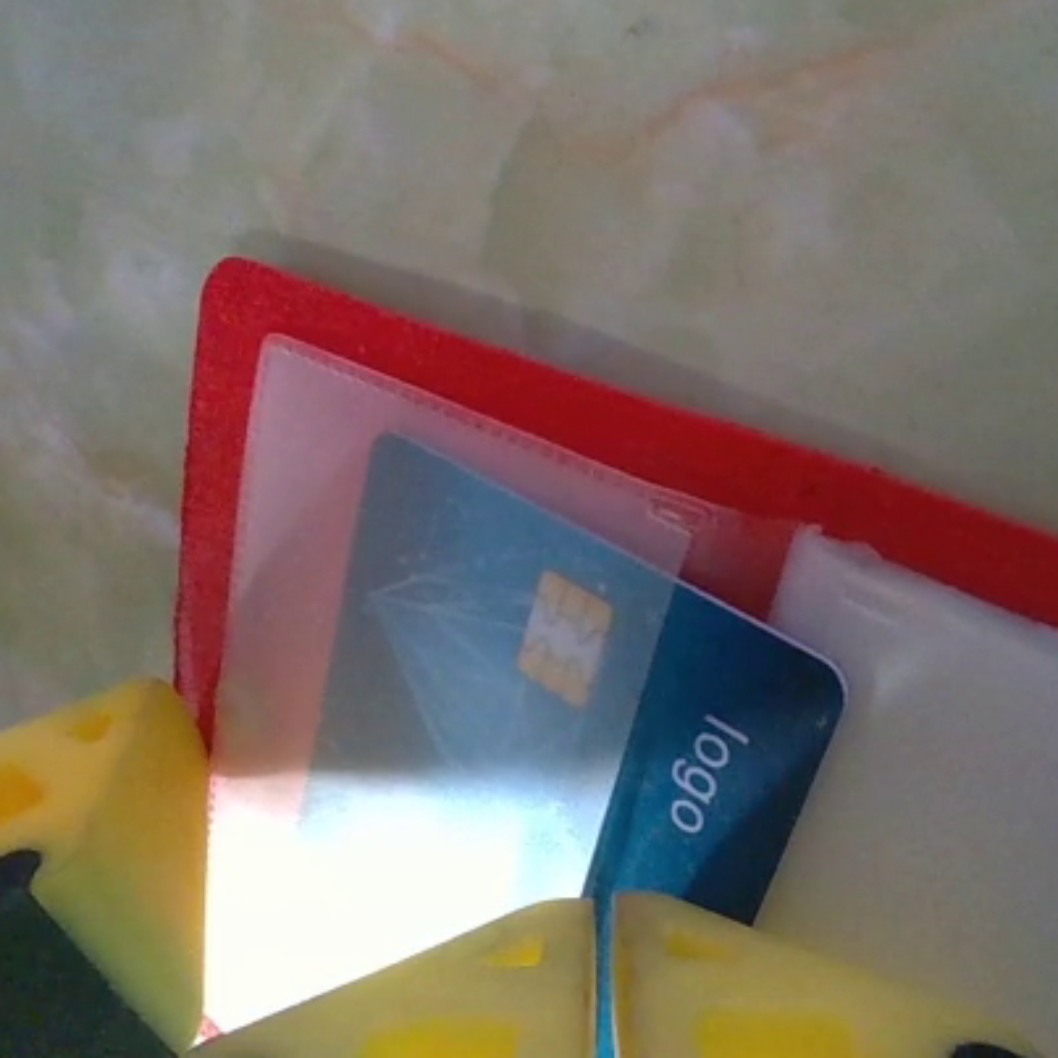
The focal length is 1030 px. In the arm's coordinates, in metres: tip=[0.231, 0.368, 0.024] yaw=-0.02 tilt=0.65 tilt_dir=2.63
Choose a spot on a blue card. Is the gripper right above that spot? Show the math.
Blue card: pixel (715, 733)
Spot straight below the gripper: (648, 909)
Gap right in the image ≈ 0.008 m
Gap up in the image ≈ 0.019 m
Image right, in the arm's axes = (cos(yaw), sin(yaw)) = (cos(-0.02), sin(-0.02)) = (1.000, -0.020)
Image up, in the arm's axes = (-sin(yaw), cos(yaw)) = (0.020, 1.000)
Move = gap right * image right + gap up * image up = 0.008 * (1.000, -0.020) + 0.019 * (0.020, 1.000) = (0.008, 0.019) m
Target = tip + move = (0.231, 0.368) + (0.008, 0.019) = (0.239, 0.387) m
Length of the move = sqrt(0.008^2 + 0.019^2) = 0.021 m
Lined up (within 0.02 m)? 0.021 >= 0.02, so no
